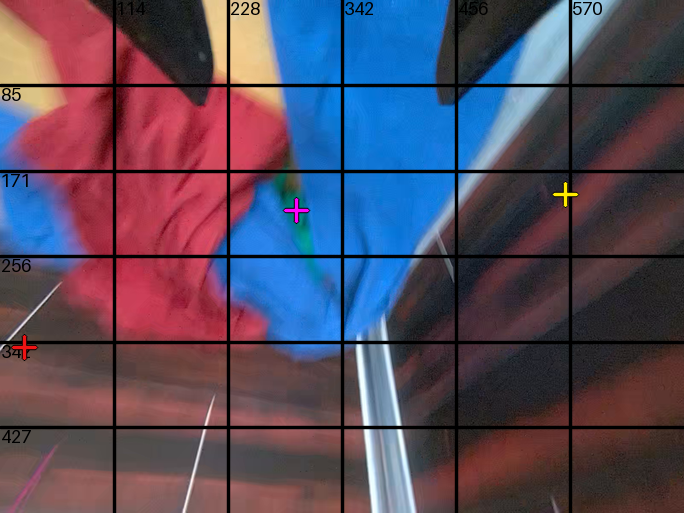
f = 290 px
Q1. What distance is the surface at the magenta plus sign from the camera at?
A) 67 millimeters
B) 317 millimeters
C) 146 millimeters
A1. B

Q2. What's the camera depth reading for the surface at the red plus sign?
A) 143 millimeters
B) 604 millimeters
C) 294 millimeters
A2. C

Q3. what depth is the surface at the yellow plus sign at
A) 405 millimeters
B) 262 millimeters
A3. B

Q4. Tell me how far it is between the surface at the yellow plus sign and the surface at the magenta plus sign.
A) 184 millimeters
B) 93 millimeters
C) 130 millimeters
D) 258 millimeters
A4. D

